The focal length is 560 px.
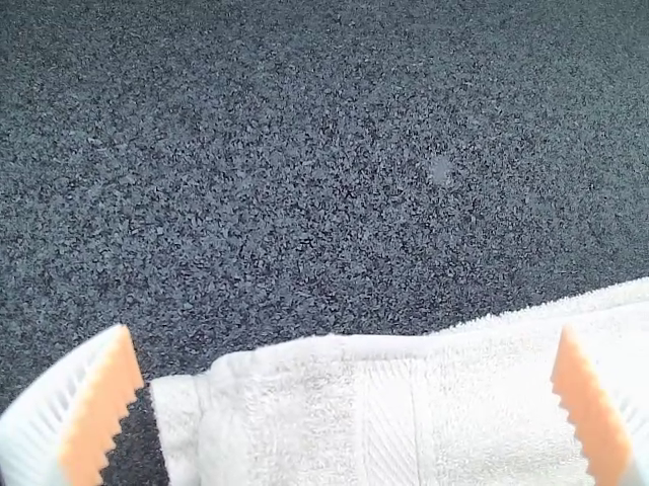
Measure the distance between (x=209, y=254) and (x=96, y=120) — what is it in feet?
0.246

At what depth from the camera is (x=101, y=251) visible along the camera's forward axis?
0.609 ft

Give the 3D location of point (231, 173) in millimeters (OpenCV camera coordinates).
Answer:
(-47, -30, 209)

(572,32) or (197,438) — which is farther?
(572,32)

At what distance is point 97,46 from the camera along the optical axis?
0.208 m

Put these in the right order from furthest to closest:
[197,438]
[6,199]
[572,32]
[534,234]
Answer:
[572,32] → [534,234] → [6,199] → [197,438]

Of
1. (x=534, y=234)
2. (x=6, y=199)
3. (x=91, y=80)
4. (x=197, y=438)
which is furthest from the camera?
(x=534, y=234)

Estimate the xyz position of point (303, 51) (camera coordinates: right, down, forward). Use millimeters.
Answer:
(-22, -90, 235)

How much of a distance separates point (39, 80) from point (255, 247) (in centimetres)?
12.6

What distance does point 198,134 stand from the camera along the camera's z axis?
21.0cm

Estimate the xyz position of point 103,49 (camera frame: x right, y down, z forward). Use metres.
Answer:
(-0.111, -0.090, 0.209)

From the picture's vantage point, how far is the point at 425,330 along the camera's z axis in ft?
0.696

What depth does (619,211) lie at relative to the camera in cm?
26.3

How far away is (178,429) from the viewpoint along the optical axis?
0.157 metres

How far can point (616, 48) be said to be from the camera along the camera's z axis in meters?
0.312

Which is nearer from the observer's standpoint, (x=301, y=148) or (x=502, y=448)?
(x=502, y=448)

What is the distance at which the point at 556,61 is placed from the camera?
28.5 centimetres

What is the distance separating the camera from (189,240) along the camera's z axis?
0.197 metres

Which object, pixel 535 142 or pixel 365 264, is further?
pixel 535 142

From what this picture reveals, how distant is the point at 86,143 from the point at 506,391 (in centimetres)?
18.3

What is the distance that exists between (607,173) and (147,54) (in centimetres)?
23.7

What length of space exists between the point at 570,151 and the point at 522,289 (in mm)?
85

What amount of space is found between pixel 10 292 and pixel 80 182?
0.052 m
